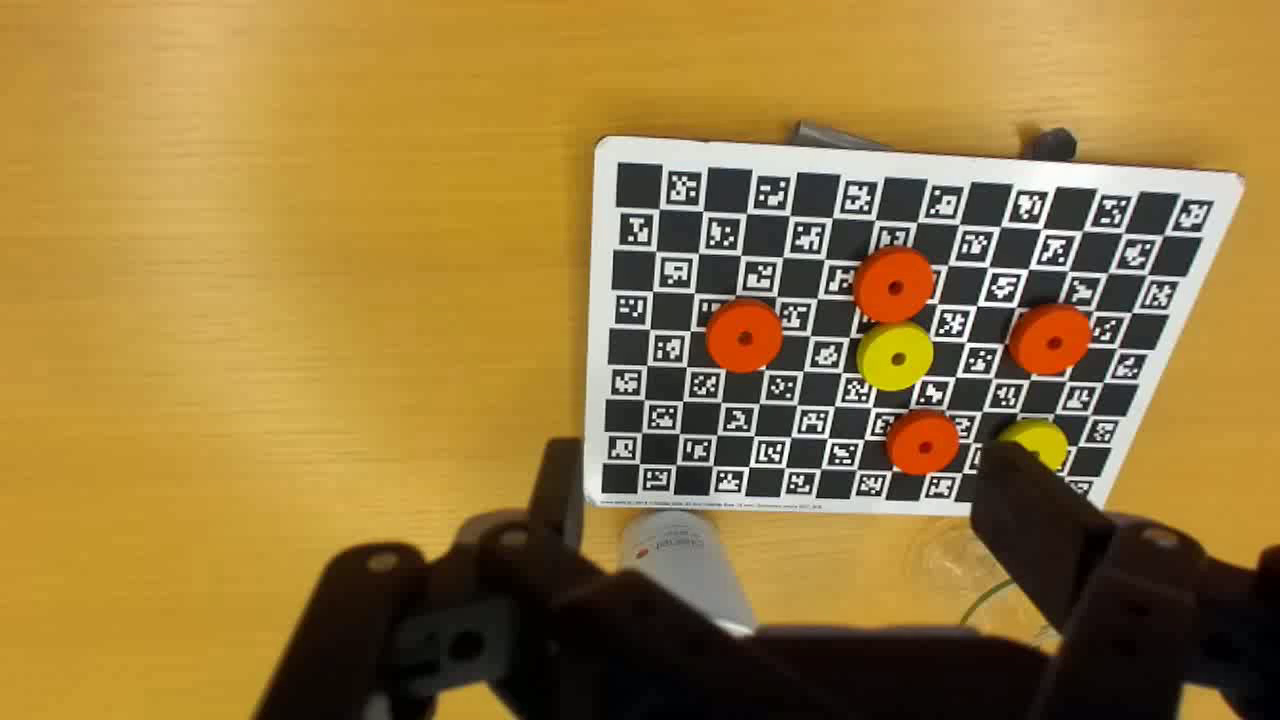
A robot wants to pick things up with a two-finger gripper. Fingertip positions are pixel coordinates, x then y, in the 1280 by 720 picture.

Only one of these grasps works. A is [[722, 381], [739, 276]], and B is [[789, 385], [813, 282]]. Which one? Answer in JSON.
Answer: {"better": "A", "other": "misses"}

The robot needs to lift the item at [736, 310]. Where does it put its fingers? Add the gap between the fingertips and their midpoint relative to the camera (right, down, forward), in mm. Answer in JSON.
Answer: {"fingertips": [[686, 352], [799, 310]], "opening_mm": 58, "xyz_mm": [48, -16, 360]}

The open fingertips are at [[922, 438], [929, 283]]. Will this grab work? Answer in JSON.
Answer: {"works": false, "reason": "finger_hits_object"}

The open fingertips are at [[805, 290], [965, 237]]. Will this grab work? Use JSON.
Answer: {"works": true}

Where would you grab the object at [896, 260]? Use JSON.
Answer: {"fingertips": [[884, 230], [900, 393]]}

